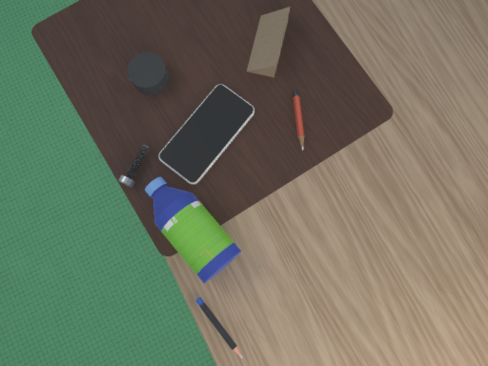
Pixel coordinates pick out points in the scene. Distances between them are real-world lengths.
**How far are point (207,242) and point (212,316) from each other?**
11.5 centimeters

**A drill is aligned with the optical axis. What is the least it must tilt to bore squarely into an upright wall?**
78°

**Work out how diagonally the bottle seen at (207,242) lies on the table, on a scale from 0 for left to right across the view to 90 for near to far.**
49°

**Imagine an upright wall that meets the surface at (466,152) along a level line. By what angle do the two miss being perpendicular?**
0°

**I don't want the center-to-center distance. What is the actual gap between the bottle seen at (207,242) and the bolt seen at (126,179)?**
3.0 centimeters

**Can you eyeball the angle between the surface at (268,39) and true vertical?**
48°

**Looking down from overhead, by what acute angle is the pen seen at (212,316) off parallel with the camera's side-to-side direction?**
51°

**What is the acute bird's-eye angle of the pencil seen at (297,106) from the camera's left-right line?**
85°

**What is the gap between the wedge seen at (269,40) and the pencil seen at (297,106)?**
3.8 centimeters

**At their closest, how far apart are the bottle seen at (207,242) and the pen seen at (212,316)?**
2.7 centimeters

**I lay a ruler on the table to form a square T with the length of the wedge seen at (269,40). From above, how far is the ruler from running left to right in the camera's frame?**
17°

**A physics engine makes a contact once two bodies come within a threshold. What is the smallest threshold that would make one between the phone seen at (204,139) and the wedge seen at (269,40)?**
4.1 centimeters

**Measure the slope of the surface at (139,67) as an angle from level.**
0°

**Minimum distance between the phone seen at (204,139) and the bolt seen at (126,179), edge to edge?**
1.6 centimeters

